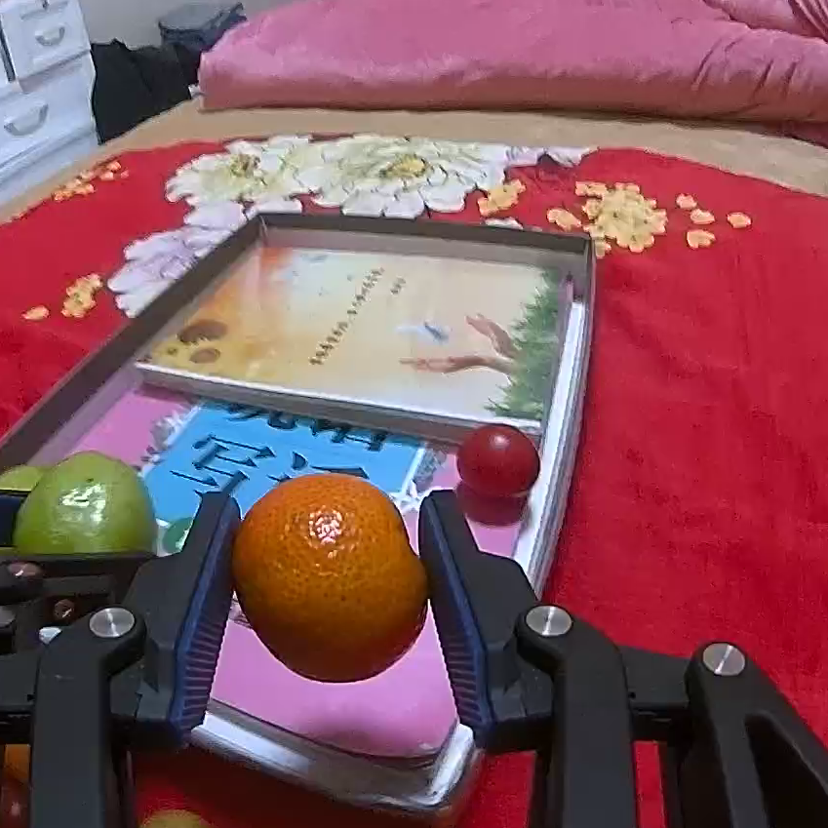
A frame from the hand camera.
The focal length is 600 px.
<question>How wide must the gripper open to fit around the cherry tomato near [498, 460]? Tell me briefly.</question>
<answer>I'd say 3.1 centimeters.</answer>
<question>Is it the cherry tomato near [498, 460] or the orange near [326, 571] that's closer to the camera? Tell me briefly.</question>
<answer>The orange is nearer the lens.</answer>
